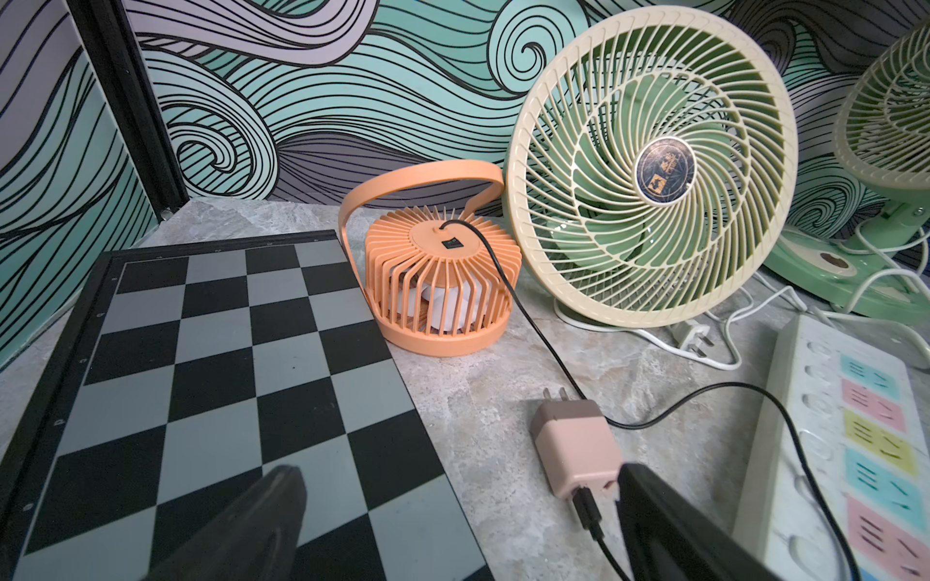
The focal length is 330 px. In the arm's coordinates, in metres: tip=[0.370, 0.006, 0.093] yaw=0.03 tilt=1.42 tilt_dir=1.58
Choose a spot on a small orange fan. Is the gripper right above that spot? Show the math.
Small orange fan: at (441, 303)
Where the gripper would land: (444, 549)
Error right in the image ≈ -0.009 m
Error up in the image ≈ 0.133 m
Image right, in the arm's axes = (cos(yaw), sin(yaw)) = (cos(0.03), sin(0.03)) = (1.000, 0.030)
Image up, in the arm's axes = (-sin(yaw), cos(yaw)) = (-0.030, 1.000)
Move = error right × image right + error up × image up = -0.009 × (1.000, 0.030) + 0.133 × (-0.030, 1.000) = (-0.013, 0.133) m
Target = tip + move = (0.370, 0.006) + (-0.013, 0.133) = (0.357, 0.139) m
Distance to move = √((-0.013)² + 0.133²) = 0.134 m
Lined up (within 0.02 m)? 0.134 ≥ 0.02, so no
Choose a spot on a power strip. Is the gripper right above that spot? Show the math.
Power strip: at (841, 386)
Where the gripper would land: (444, 549)
Error right in the image ≈ 0.299 m
Error up in the image ≈ 0.114 m
Image right, in the arm's axes = (cos(yaw), sin(yaw)) = (cos(0.03), sin(0.03)) = (1.000, 0.030)
Image up, in the arm's axes = (-sin(yaw), cos(yaw)) = (-0.030, 1.000)
Move = error right × image right + error up × image up = 0.299 × (1.000, 0.030) + 0.114 × (-0.030, 1.000) = (0.296, 0.123) m
Target = tip + move = (0.370, 0.006) + (0.296, 0.123) = (0.666, 0.129) m
Distance to move = √(0.296² + 0.123²) = 0.321 m
Lined up (within 0.02 m)? 0.321 ≥ 0.02, so no
